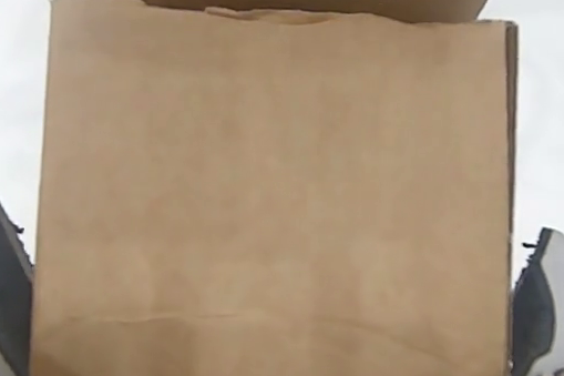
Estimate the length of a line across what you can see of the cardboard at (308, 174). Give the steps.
Physical span ≈ 8.5 cm
Edge pixels: (44, 161), (512, 185)
Span in the image = √((512 - 44)² + (185 - 161)²) = 469 px
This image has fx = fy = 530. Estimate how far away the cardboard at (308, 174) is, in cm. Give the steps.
Distance = focal length · physical span / span in the image = 530 · 8.5 / 469 = 9.6 cm
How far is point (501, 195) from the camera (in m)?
0.10
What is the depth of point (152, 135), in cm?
9.5
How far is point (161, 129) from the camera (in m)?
0.10
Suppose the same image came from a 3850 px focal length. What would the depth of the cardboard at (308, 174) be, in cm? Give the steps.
Distance = focal length · physical span / span in the image = 3850 · 8.5 / 469 = 69.8 cm
